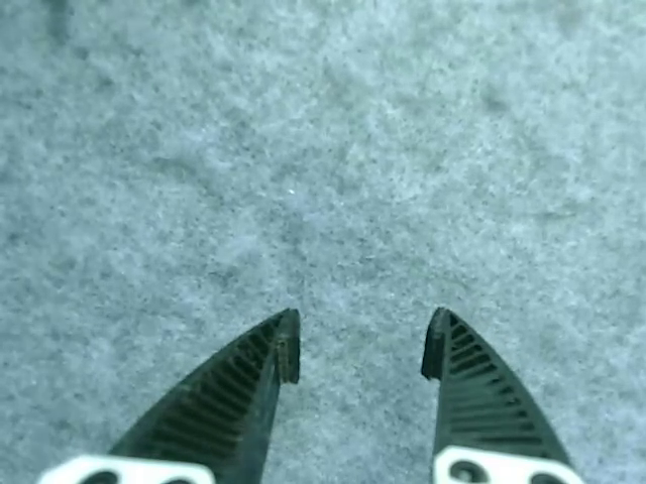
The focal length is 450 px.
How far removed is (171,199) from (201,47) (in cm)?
4.4

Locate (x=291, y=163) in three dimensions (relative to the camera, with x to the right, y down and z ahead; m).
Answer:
(-0.012, -0.023, 0.133)

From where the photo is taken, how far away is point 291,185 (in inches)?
5.26

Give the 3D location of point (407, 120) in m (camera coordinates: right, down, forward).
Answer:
(0.022, -0.036, 0.135)

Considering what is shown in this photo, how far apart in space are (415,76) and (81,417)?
0.140 m

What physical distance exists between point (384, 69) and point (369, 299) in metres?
0.069

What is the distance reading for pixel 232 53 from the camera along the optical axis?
0.431ft

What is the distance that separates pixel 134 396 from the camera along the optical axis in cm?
13.3

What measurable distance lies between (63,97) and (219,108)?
4.4cm

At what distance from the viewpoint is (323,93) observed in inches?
5.25

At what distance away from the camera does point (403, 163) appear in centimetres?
13.5

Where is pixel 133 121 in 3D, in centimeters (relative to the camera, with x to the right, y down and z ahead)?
(-5.7, -3.5, 13.1)

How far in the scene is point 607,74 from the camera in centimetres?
14.0

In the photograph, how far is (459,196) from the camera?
137 mm

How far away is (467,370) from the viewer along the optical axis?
99 mm

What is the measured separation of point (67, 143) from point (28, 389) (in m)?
0.072

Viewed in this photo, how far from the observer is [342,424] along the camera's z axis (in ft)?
0.450

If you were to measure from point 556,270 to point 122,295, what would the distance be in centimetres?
13.0
